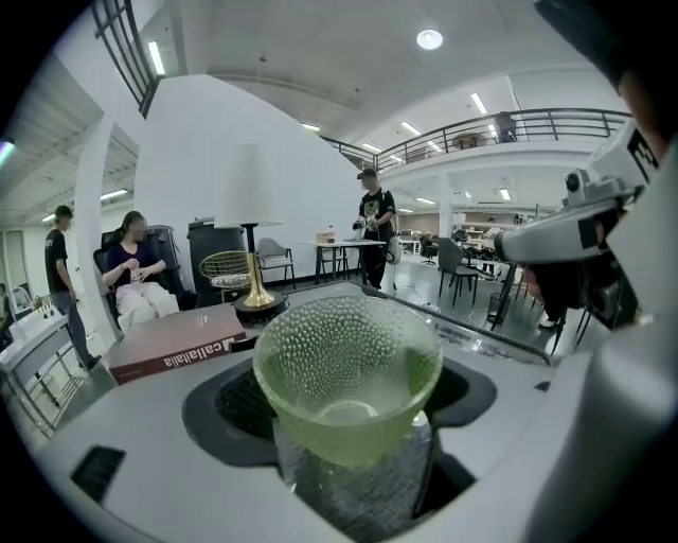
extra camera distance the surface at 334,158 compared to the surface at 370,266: 0.4 m.
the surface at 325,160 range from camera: 2.6 m.
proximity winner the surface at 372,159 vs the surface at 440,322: The surface at 440,322.
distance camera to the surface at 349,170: 2.9 m.
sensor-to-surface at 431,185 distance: 4.2 m.
